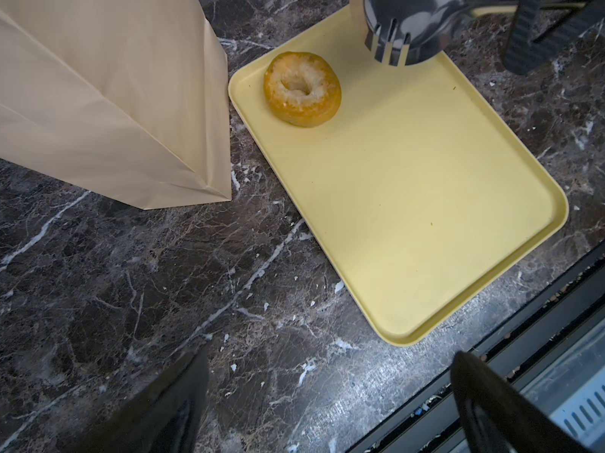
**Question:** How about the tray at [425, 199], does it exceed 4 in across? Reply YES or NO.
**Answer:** YES.

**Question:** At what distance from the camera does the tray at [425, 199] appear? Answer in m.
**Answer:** ~0.315 m.

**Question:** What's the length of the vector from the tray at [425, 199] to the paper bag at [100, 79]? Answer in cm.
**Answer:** ~30.7 cm.

